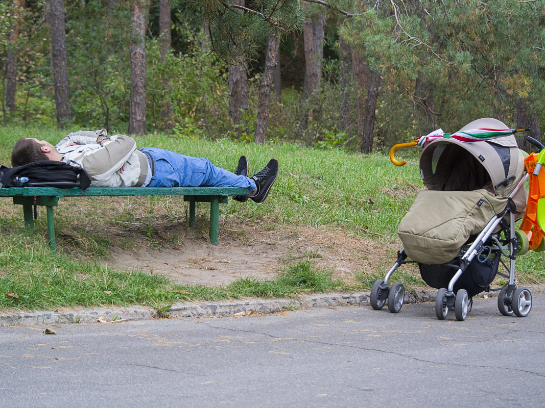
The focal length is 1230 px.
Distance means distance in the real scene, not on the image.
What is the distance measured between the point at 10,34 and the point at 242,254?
3516cm

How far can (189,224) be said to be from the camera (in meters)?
15.3

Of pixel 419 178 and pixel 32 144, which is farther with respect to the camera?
pixel 419 178

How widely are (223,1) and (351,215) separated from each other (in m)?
4.47

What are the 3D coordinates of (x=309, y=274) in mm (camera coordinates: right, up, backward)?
(377, -710, -12405)

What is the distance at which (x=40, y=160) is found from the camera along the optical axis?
1187 cm

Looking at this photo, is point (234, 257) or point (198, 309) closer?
point (198, 309)

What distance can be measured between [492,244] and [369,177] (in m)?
10.8

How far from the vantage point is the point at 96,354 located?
773 cm

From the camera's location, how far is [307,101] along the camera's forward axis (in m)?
38.2

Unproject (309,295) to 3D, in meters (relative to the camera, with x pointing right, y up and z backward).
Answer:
(0.36, -0.88, -11.84)

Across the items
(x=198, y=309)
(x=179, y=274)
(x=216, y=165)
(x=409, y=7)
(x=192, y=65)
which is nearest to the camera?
(x=198, y=309)

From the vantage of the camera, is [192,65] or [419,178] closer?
[419,178]

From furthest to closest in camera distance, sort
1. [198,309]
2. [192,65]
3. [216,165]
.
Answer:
1. [192,65]
2. [216,165]
3. [198,309]

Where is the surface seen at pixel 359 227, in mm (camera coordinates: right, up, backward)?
(1176, -320, -16512)

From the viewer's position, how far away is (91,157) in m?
12.1

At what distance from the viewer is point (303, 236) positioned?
1527 centimetres

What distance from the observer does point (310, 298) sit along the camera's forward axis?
11.7 m

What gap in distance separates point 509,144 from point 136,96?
72.8ft

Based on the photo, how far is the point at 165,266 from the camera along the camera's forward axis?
12957 millimetres

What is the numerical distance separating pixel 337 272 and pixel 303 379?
6.27 meters

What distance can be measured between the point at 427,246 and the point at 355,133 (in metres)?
29.2

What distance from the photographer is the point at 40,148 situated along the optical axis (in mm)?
11946
